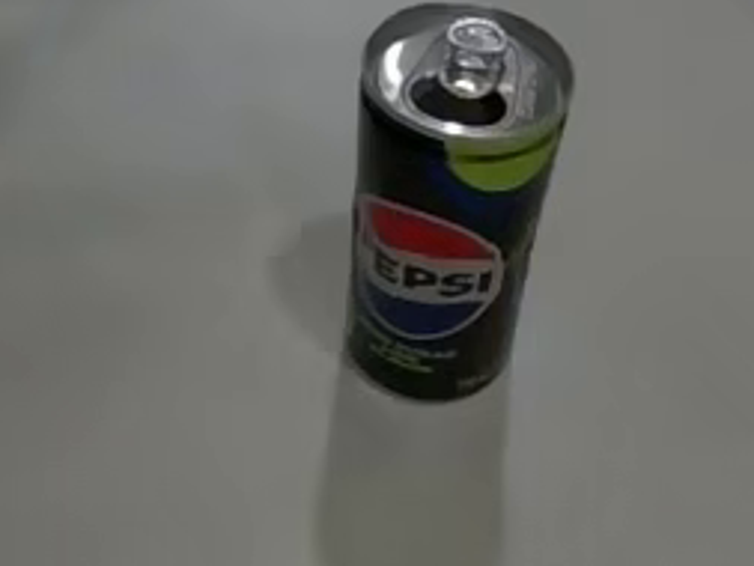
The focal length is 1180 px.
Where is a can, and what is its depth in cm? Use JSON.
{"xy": [457, 138], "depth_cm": 26.5}
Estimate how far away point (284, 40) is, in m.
0.437
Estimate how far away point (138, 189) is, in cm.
38.4
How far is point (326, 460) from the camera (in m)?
0.330
